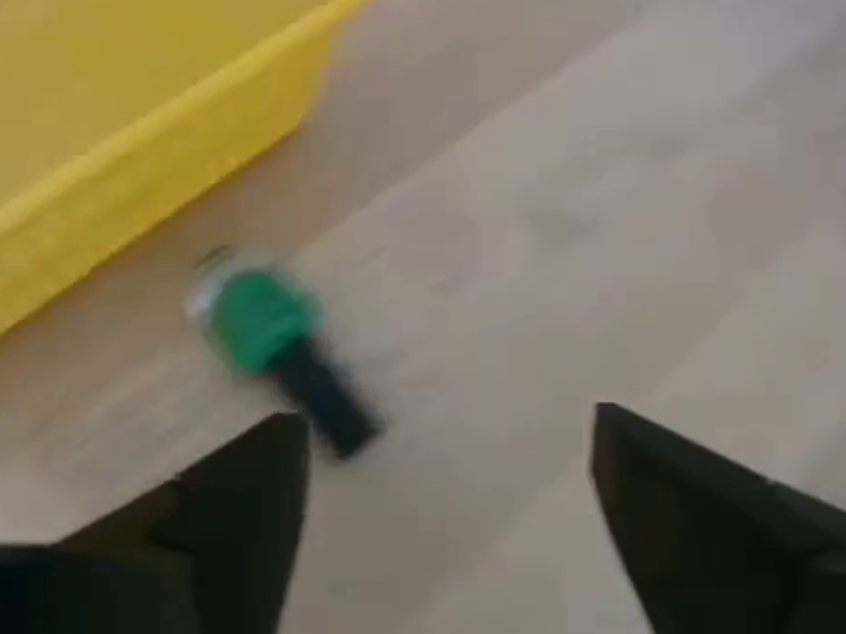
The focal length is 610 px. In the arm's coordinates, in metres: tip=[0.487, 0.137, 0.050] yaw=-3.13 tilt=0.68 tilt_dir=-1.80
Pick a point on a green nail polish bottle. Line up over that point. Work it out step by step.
Green nail polish bottle: at (264, 331)
Spot straight below the gripper: (391, 453)
Offset right in the picture ≈ -0.035 m
Offset up in the picture ≈ 0.027 m
Picture right, in the arm's axes = (cos(yaw), sin(yaw)) = (cos(-3.13), sin(-3.13)) = (-1.000, -0.012)
Picture up, in the arm's axes = (-sin(yaw), cos(yaw)) = (0.012, -1.000)
Move = offset right × picture right + offset up × picture up = -0.035 × (-1.000, -0.012) + 0.027 × (0.012, -1.000) = (0.035, -0.027) m
Goal = tip + move = (0.487, 0.137) + (0.035, -0.027) = (0.522, 0.110) m
Distance to move = √(0.035² + (-0.027)²) = 0.044 m
Lined up before moving (within 0.02 m)? 0.044 ≥ 0.02, so no
